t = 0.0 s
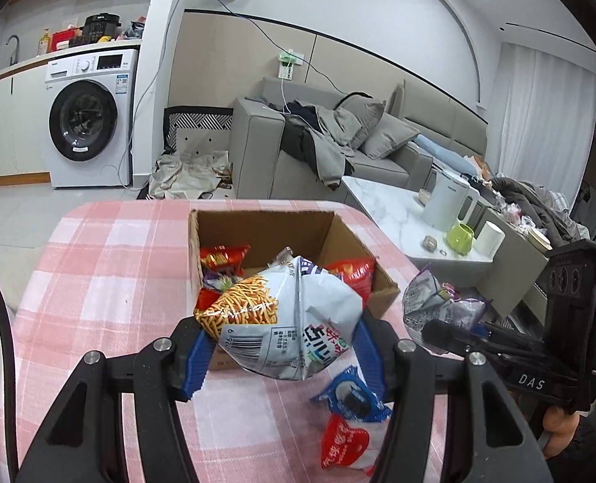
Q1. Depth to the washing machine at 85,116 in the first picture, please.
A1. Depth: 1.28 m.

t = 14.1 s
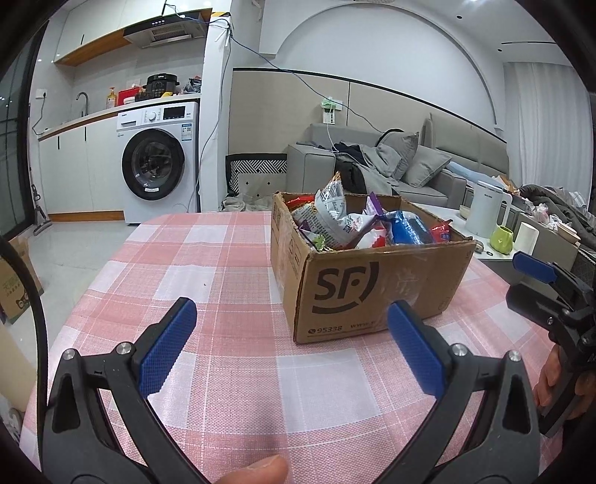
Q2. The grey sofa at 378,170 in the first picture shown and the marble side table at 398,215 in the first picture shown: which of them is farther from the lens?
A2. The grey sofa is farther.

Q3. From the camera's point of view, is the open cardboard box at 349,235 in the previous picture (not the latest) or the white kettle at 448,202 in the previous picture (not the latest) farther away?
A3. Looks like the white kettle.

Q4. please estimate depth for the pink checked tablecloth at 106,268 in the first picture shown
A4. I'd estimate 0.38 m.

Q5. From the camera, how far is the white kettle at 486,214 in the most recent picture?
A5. Somewhere near 0.91 m.

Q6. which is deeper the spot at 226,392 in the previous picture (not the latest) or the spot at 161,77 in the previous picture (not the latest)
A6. The spot at 161,77 in the previous picture (not the latest), I'd say.

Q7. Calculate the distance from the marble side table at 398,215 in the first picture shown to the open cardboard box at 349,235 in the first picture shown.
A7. Approximately 0.88 m.

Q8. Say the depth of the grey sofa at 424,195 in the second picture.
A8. Approximately 1.92 m.

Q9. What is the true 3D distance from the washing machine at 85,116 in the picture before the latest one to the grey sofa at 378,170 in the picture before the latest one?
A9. Best guess: 2.54 m.

